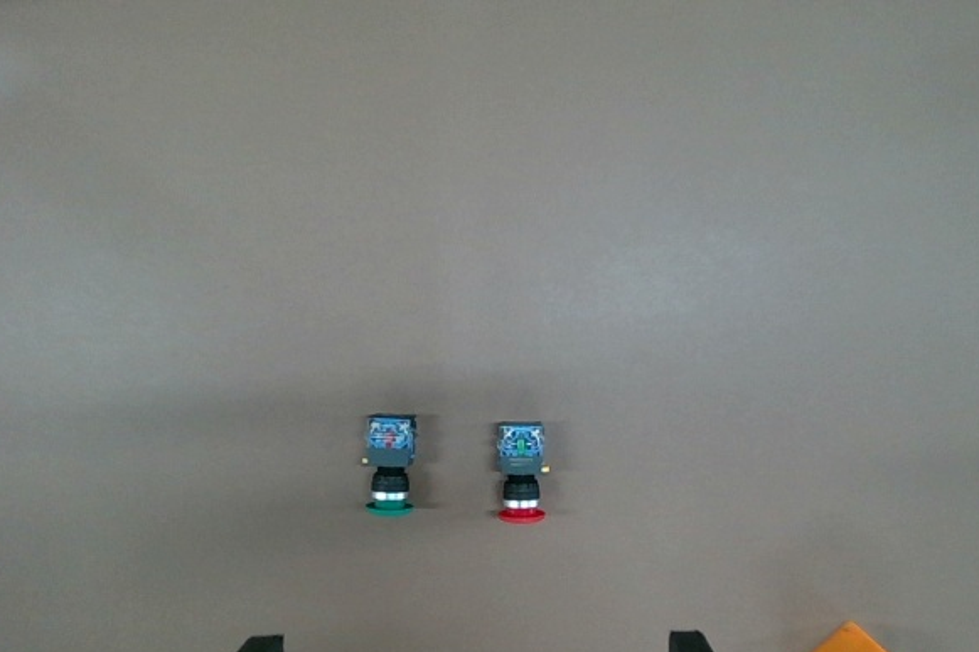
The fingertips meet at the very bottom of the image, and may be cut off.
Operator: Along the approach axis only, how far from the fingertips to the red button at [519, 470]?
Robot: around 0.340 m
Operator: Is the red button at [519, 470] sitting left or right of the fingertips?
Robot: right
